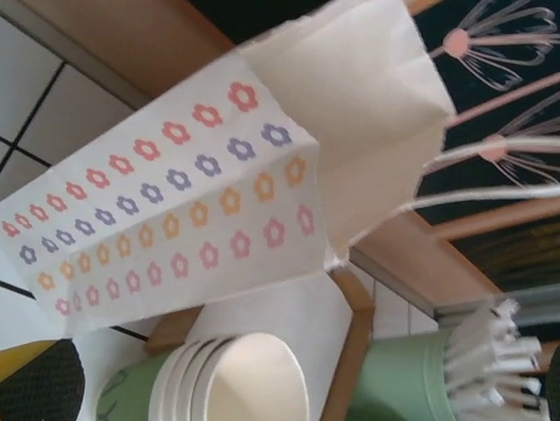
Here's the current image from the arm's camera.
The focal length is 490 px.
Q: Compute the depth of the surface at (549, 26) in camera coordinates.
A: I'd say 0.372 m.
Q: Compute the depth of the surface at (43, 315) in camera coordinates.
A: I'd say 0.373 m.
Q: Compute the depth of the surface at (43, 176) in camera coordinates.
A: I'd say 0.294 m.
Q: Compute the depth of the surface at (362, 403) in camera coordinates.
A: I'd say 0.531 m.
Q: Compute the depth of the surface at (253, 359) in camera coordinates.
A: I'd say 0.321 m.
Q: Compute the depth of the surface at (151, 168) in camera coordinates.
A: I'd say 0.258 m.
